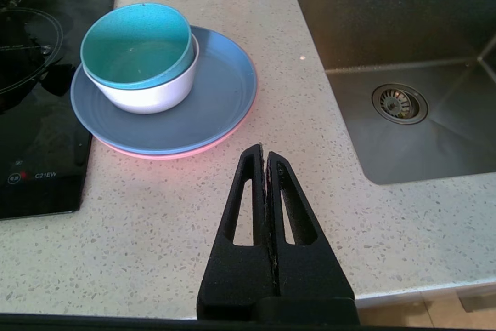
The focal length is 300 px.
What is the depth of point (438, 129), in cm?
58.5
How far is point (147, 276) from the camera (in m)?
0.26
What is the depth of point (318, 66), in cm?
37.9
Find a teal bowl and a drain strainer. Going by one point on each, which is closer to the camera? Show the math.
Teal bowl: at (137, 47), depth ≈ 35.6 cm
Drain strainer: at (400, 104), depth ≈ 61.5 cm
Comparison: 35.6 < 61.5
Answer: teal bowl
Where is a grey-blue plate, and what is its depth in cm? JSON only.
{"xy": [173, 131], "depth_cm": 32.4}
